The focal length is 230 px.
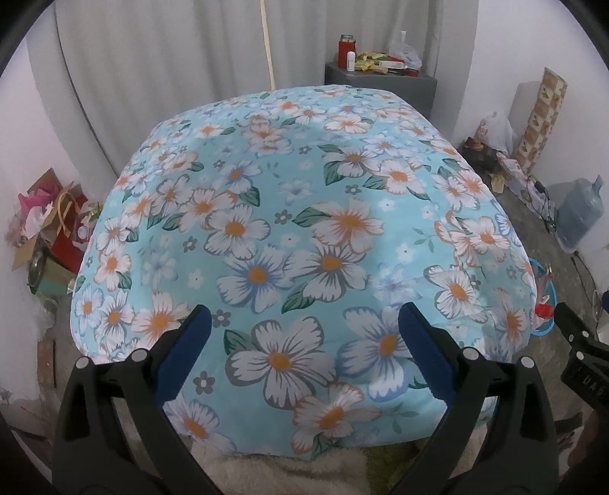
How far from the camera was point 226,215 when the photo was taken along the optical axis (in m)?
0.235

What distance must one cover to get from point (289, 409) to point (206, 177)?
0.276 metres

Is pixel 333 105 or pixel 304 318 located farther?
pixel 333 105

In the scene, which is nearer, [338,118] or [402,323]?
[402,323]

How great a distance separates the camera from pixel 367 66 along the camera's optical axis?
2.801 ft

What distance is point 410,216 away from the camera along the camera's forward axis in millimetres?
223

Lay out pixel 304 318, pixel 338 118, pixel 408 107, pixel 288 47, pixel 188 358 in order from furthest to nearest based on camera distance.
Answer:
pixel 288 47
pixel 408 107
pixel 338 118
pixel 304 318
pixel 188 358

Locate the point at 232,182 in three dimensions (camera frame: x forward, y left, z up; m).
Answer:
(0.267, 0.090, 0.074)

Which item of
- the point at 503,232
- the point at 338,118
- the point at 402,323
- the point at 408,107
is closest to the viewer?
the point at 402,323

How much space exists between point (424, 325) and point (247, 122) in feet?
1.334

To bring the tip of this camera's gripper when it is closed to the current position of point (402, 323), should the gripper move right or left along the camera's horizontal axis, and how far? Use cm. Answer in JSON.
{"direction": "right", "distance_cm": 4.8}

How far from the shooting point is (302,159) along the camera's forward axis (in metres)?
0.285

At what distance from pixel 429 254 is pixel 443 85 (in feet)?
4.600

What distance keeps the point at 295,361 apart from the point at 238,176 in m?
0.221

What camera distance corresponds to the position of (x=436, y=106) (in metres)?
1.102

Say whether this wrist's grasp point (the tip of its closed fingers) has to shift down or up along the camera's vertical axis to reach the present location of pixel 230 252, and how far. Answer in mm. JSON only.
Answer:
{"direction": "up", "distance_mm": 27}

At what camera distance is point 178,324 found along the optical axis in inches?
6.56

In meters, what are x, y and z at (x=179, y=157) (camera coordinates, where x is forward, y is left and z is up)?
(0.318, 0.205, 0.138)

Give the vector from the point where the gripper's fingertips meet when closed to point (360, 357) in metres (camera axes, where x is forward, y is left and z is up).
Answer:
(0.009, -0.035, -0.040)

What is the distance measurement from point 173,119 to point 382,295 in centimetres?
58.6

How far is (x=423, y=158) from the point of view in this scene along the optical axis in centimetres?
29.8

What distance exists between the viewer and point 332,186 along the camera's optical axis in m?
0.252

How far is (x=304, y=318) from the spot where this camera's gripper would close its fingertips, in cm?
4.0

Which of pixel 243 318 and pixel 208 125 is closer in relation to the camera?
pixel 243 318

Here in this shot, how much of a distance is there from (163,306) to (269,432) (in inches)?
5.52

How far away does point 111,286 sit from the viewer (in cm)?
19.1

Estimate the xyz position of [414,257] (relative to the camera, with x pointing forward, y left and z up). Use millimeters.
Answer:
(197, -98, -13)
